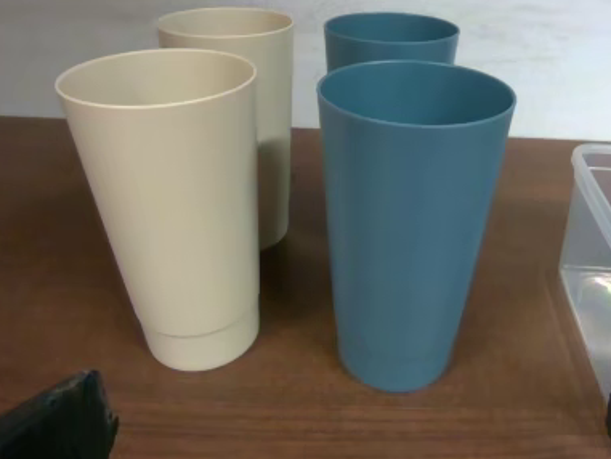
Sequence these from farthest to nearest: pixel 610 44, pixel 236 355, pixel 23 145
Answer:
pixel 23 145 > pixel 610 44 > pixel 236 355

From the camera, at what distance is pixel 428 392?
29.5 centimetres

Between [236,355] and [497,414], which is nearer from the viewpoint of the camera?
[497,414]

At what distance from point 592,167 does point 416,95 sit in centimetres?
15.0

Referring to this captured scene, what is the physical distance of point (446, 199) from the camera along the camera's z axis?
214 millimetres

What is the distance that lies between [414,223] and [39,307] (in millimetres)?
278

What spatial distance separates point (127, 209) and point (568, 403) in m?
0.257

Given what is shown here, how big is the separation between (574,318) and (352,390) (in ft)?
0.538

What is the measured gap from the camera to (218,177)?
0.815 ft

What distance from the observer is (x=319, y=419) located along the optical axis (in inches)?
11.22

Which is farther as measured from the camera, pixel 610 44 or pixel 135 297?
pixel 610 44

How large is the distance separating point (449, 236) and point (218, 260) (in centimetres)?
11.9

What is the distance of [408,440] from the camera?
271 millimetres

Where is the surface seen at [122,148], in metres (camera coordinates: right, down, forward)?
(-0.076, -0.034, 0.228)

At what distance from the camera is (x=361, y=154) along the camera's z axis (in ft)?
0.698

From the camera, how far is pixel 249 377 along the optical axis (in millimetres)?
313

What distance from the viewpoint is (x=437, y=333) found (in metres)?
0.272

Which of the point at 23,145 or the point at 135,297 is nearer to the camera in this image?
the point at 135,297

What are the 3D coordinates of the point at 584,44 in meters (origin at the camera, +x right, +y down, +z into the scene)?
(0.302, -0.201, 0.525)

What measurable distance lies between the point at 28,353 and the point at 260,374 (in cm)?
14.4

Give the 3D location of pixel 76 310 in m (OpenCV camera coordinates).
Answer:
(-0.152, 0.054, 0.370)

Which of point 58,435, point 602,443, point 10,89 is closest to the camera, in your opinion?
point 58,435

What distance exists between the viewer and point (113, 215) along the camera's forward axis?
0.852 ft
